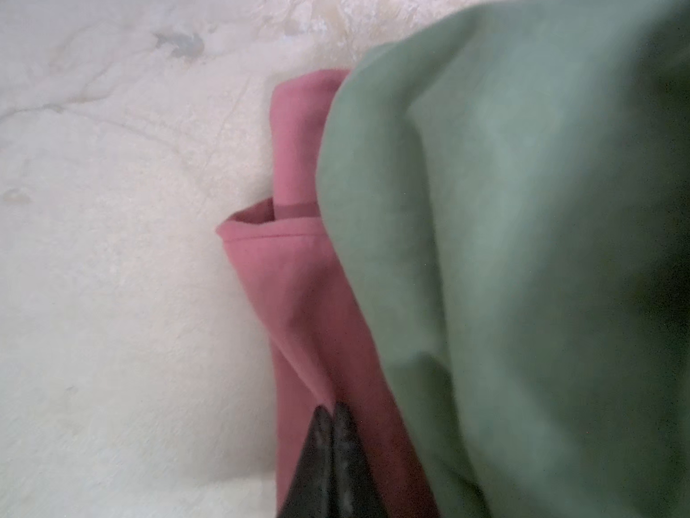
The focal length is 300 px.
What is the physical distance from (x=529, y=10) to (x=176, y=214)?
13.0cm

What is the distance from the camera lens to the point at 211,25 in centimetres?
14.7

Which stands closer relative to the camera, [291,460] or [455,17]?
[455,17]

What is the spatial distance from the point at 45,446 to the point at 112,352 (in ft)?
0.109

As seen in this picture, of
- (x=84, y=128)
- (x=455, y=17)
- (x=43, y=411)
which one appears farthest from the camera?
(x=84, y=128)

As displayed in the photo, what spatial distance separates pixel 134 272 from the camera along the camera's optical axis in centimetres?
11.7

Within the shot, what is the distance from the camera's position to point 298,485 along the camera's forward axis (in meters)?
0.064

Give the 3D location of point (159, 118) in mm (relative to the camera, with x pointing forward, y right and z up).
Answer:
(132, -84, 59)

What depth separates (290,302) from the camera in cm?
10.1

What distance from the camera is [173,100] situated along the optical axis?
135 millimetres

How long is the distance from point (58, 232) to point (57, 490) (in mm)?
86

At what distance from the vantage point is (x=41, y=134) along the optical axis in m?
0.119

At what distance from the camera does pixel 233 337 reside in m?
0.120

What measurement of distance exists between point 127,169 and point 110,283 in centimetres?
4.6

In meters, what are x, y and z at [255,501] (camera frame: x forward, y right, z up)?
(0.111, -0.033, -0.083)

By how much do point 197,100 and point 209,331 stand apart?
0.328ft

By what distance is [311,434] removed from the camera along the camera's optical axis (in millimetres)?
80

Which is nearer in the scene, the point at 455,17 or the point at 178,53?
the point at 455,17

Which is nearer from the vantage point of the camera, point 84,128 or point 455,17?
point 455,17

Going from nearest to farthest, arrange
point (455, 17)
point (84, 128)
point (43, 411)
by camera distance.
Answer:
point (455, 17)
point (43, 411)
point (84, 128)

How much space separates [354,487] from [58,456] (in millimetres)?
108

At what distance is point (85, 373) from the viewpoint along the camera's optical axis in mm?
106

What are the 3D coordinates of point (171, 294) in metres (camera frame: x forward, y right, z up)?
(0.118, -0.070, -0.013)
